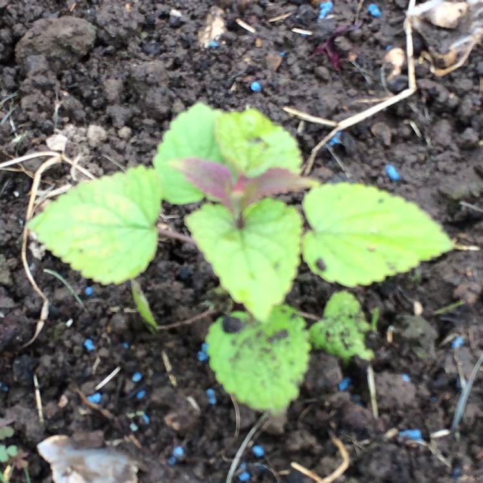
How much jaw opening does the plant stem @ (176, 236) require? 0.2 centimetres.
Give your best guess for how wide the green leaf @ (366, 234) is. 2.4 centimetres.
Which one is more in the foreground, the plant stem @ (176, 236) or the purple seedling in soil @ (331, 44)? The plant stem.
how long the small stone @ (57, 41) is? 2.8 centimetres.
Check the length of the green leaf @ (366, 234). 3.6 centimetres.
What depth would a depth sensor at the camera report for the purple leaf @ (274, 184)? 21.3 centimetres.
